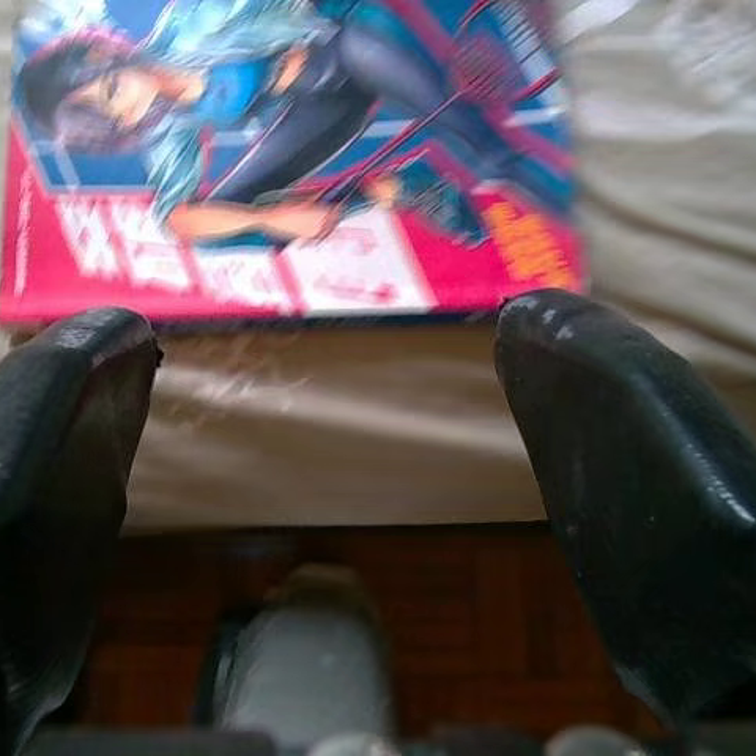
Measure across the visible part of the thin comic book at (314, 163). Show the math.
Actual size ≈ 21.3 cm
Edges: (8, 163), (570, 163)
Size in pixels = 570 − 8 = 562 px
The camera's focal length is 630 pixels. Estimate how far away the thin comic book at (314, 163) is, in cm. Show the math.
Depth = focal length × actual size / size in pixels = 630 × 21.3 / 562 = 23.9 cm
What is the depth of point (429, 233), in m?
0.23
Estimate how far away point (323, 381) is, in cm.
23.0
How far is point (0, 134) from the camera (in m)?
0.25
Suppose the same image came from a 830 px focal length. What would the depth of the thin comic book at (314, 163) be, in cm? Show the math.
Depth = focal length × actual size / size in pixels = 830 × 21.3 / 562 = 31.5 cm
